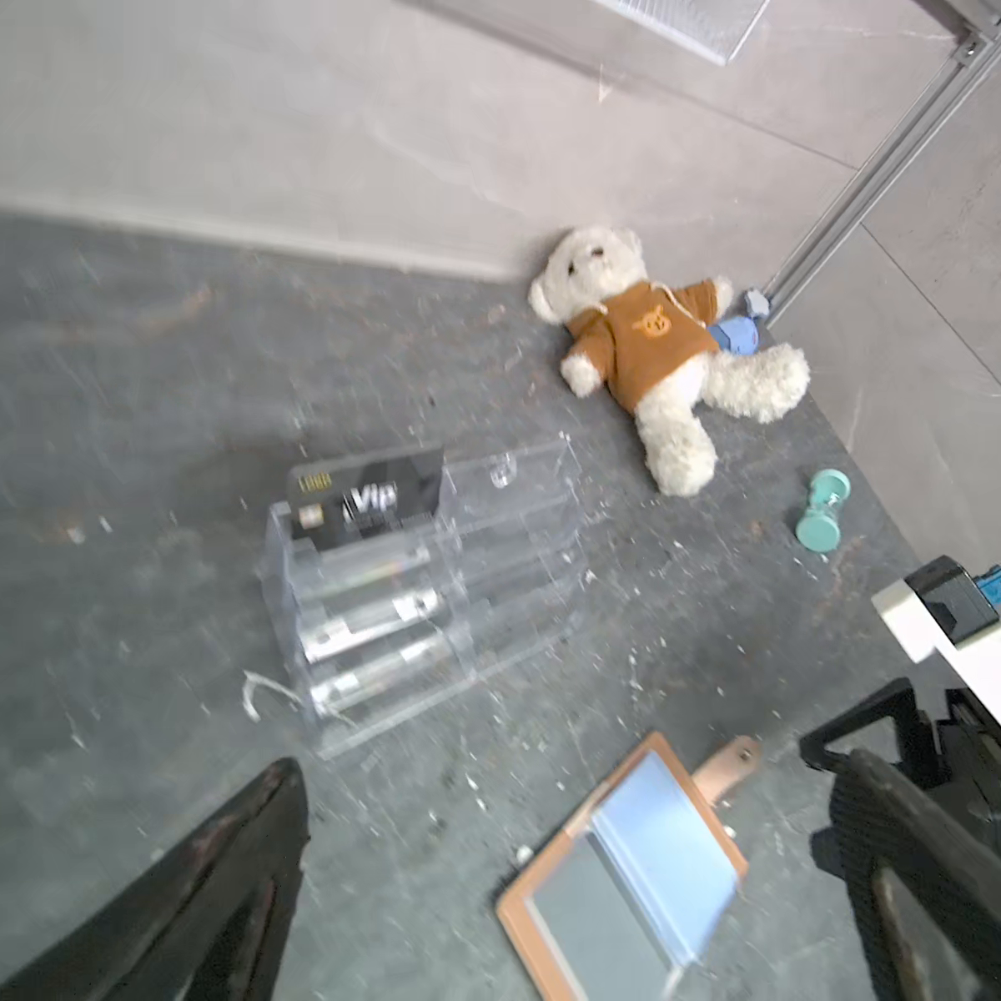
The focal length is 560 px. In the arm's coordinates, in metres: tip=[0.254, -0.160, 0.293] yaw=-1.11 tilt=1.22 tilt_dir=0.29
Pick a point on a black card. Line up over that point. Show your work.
Black card: at (357, 498)
Going straight down, the gripper lands at: (338, 934)
Offset right in the picture ≈ -0.049 m (measured in the arm's xy plane; from this camera angle, the point appears right of the landing spot)
Offset up in the picture ≈ 0.175 m
Picture right, in the arm's axes = (cos(yaw), sin(yaw)) = (cos(-1.11), sin(-1.11)) = (0.445, -0.896)
Picture up, in the arm's axes = (-sin(yaw), cos(yaw)) = (0.896, 0.445)
Move = offset right · picture right + offset up · picture up = -0.049 · (0.445, -0.896) + 0.175 · (0.896, 0.445) = (0.135, 0.122) m
Goal = tip + move = (0.254, -0.160) + (0.135, 0.122) = (0.389, -0.038) m
Distance to move = √(0.135² + 0.122²) = 0.182 m
Already lined up (within 0.02 m)? 0.182 ≥ 0.02, so no
